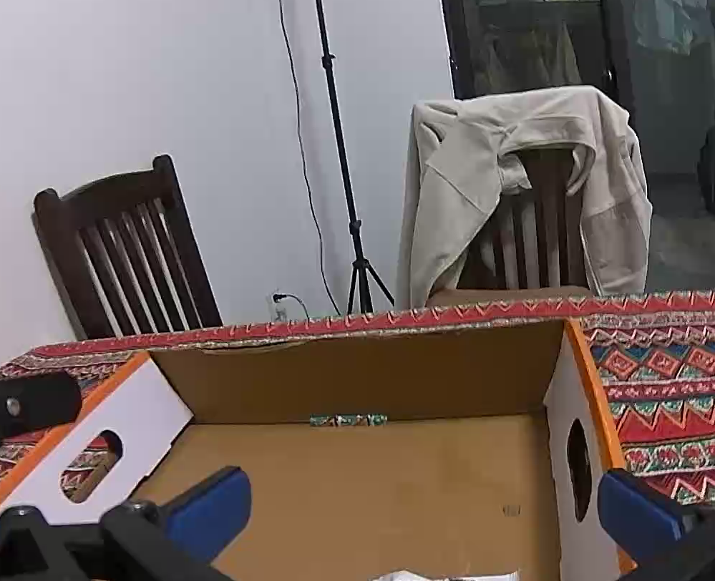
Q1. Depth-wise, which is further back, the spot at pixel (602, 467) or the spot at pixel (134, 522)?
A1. Of the spot at pixel (602, 467) and the spot at pixel (134, 522), the one farther from the camera is the spot at pixel (602, 467).

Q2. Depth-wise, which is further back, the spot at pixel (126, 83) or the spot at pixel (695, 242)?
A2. Of the spot at pixel (126, 83) and the spot at pixel (695, 242), the one farther from the camera is the spot at pixel (695, 242).

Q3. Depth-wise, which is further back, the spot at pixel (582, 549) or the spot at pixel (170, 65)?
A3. Of the spot at pixel (582, 549) and the spot at pixel (170, 65), the one farther from the camera is the spot at pixel (170, 65).

